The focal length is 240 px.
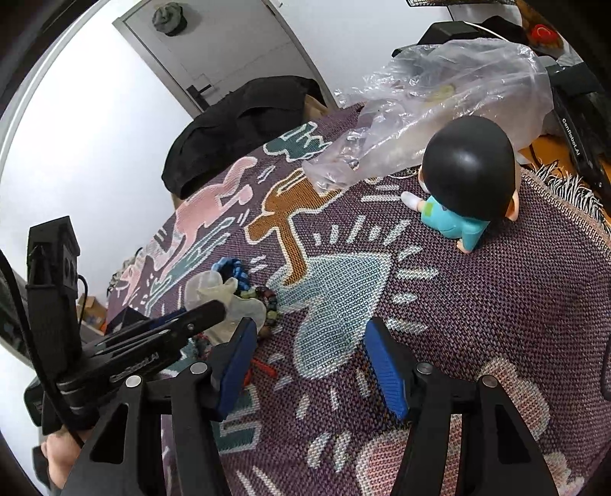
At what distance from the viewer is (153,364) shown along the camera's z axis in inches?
3.89

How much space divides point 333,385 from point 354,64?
133.1 cm

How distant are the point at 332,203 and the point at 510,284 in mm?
187

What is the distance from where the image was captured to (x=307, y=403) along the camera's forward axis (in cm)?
13.8

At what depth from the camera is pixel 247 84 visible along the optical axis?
51.3 centimetres

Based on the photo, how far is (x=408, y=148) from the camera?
151mm

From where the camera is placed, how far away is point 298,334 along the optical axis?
175 mm

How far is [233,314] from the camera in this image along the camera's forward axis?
0.183 m

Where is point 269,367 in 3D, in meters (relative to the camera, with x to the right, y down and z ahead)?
(-0.031, 0.081, 0.166)

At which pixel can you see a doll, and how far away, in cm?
[466,187], 9.8 cm

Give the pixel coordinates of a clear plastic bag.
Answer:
(439, 103)

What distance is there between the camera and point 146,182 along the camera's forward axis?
136.1 centimetres

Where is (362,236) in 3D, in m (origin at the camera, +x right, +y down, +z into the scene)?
(0.046, -0.022, 0.200)

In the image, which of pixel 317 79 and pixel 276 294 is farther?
pixel 317 79

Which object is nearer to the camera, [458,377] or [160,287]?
[458,377]

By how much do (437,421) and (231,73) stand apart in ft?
5.724

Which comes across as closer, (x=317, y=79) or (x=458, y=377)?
(x=458, y=377)

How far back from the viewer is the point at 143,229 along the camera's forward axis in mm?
1562

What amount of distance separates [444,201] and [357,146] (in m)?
0.161
